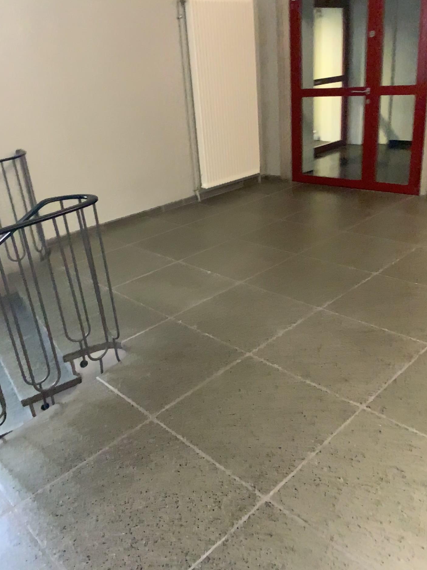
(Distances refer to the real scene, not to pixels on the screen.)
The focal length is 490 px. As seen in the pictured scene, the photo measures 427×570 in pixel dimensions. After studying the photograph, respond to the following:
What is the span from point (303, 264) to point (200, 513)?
2.36 m

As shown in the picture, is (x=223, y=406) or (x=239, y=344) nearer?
(x=223, y=406)

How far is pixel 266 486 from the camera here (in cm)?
184

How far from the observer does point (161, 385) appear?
250 cm

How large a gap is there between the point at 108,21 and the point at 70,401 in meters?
3.74

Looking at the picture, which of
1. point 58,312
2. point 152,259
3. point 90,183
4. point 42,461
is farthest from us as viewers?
point 90,183

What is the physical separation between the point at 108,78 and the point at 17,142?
3.70 ft

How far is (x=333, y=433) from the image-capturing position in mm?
2065

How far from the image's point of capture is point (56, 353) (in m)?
2.78

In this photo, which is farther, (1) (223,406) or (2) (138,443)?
(1) (223,406)

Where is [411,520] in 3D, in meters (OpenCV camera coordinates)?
(0.67, 0.80, 1.66)

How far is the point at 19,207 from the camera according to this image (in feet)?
14.2

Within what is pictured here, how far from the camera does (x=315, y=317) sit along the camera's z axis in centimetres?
299

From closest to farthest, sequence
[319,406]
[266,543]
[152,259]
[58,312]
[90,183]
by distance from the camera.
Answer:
[266,543], [319,406], [58,312], [152,259], [90,183]

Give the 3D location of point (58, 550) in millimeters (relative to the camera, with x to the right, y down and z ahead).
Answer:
(-529, 906, 1671)

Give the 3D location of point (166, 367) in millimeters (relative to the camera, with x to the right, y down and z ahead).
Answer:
(-257, 446, 2647)

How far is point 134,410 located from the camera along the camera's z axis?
91.7 inches

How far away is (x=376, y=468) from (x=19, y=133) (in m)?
3.88

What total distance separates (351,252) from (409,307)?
1013 millimetres

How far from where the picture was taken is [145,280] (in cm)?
372

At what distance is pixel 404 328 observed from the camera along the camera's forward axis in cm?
277

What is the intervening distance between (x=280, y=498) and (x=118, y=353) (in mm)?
1347

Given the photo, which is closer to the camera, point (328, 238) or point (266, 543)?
point (266, 543)
